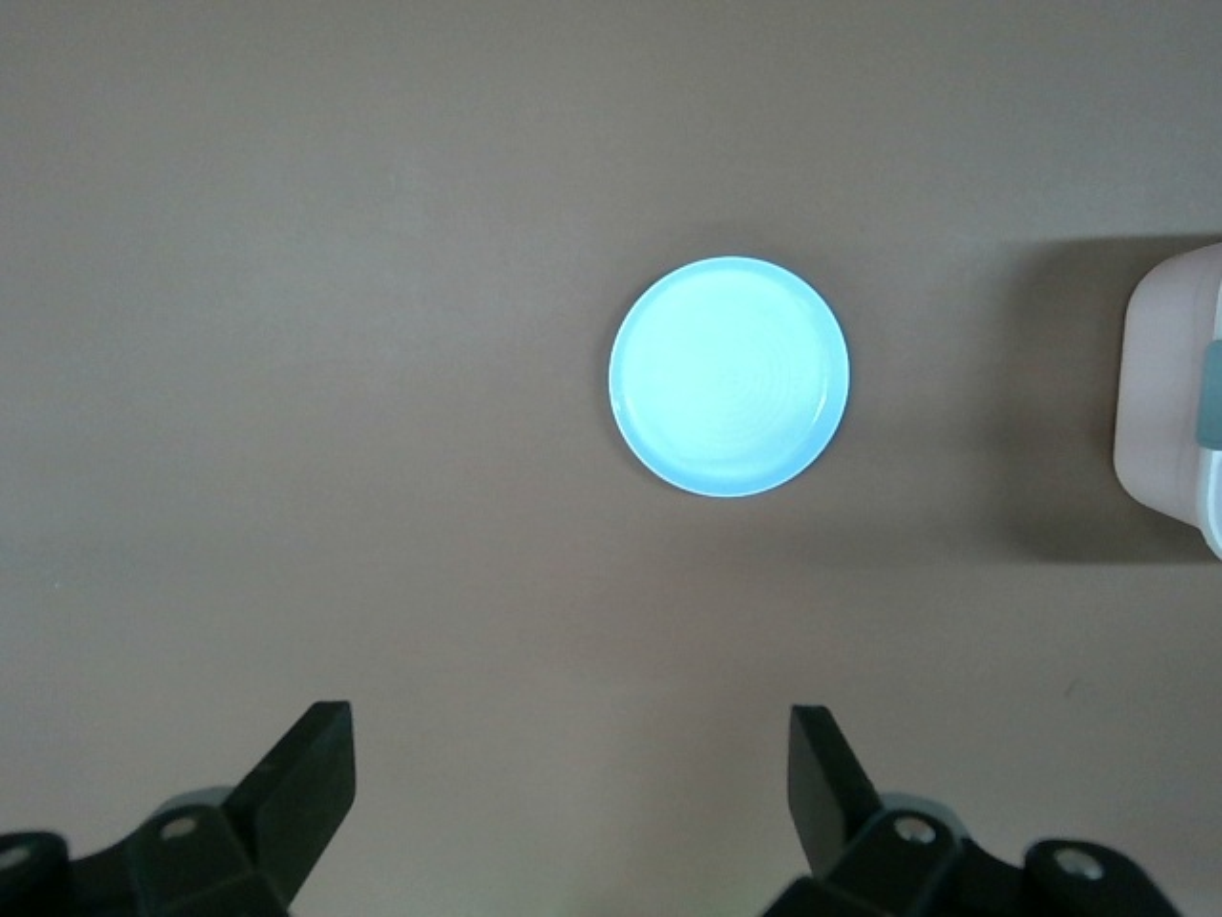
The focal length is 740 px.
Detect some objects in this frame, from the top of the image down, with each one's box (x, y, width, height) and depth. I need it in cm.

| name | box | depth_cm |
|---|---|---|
| white plastic container | [1115, 245, 107, 313] | 49.6 |
| light blue plate | [609, 256, 241, 241] | 58.5 |

